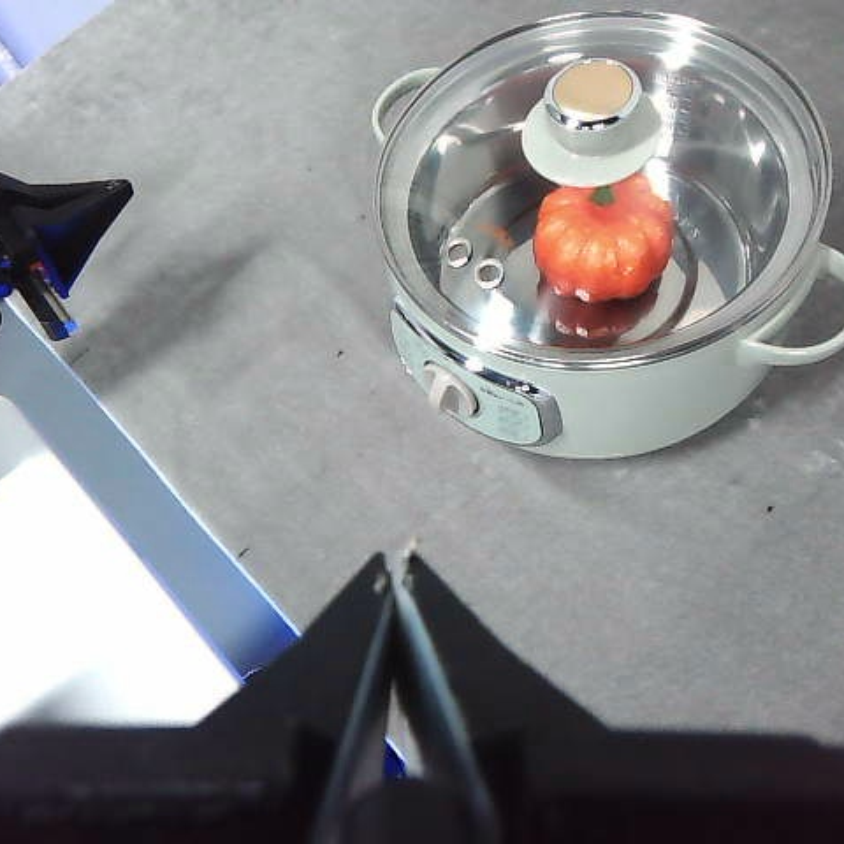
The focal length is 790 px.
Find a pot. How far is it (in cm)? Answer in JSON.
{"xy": [544, 370], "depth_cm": 39.5}
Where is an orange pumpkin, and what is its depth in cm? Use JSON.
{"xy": [602, 238], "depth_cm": 45.6}
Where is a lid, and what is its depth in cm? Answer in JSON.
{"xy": [567, 232], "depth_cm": 46.4}
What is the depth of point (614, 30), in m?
0.47
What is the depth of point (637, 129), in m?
0.39
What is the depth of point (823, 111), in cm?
58.7
